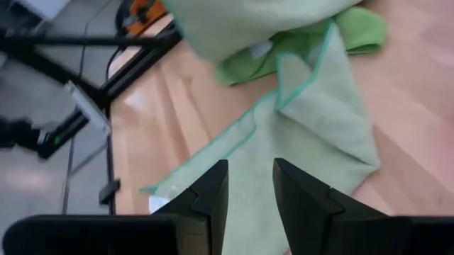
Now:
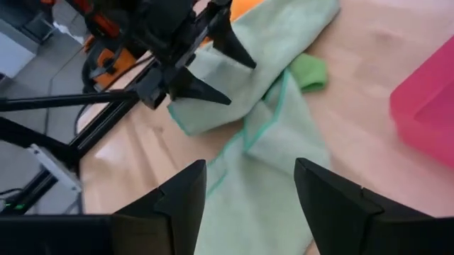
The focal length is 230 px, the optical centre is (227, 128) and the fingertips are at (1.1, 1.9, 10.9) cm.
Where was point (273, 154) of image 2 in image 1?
[308, 116]
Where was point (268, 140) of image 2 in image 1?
[303, 102]
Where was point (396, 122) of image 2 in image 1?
out of view
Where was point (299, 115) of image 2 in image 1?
[341, 80]
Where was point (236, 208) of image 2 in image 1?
[261, 168]
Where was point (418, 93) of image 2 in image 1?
out of view
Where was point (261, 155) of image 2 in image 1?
[294, 116]
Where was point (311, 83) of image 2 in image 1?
[363, 44]
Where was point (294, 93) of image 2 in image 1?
[337, 54]
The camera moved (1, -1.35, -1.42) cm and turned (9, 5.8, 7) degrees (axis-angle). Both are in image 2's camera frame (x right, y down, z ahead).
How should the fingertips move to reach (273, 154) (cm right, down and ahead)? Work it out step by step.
Match in image 1: (308, 116)
Lens distortion: small
With the camera's turn undone = (308, 116) rotated by (-9, -5.8, -7) degrees = (283, 144)
Disparity in x = 283 − 273 = 10 px
Pixels from centre = 283 − 227 = 56 px
Depth = (focal length × move right − pixels from centre × move ahead) / disparity = (230 × 1 − 56 × (-1.42)) / 10 = (230 − (-79.52)) / 10 = 309.52 / 10 = 31.0 cm
Right of the camera = (x − centre x) × depth / focal length = (273 − 227) × 31.0 / 230 = 6.2 cm
Down from the camera = (y − centre y) × depth / focal length = (154 − 128) × 31.0 / 230 = 3.5 cm
Offset = (right, down, depth) − fingertips = (6.2, 3.5, 31.0) − (1.1, 1.9, 10.9) = (5.1, 1.6, 20.1) cm
Between the fingers? no
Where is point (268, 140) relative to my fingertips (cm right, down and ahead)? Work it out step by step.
Match in image 1: (303, 102)
Lens distortion: small
With the camera's turn undone = (303, 102) rotated by (-9, -5.8, -7) degrees = (276, 131)
Disparity in y = 131 − 140 = -9 px, too small to triangulate
Depth ≈ 30.5 cm
Right of the camera = (x − centre x) × depth / focal length = (268 − 227) × 30.5 / 230 = 5.4 cm
Down from the camera = (y − centre y) × depth / focal length = (140 − 128) × 30.5 / 230 = 1.6 cm
Offset = (right, down, depth) − fingertips = (5.4, 1.6, 30.5) − (1.1, 1.9, 10.9) = (4.3, -0.3, 19.6) cm
Between the fingers? no
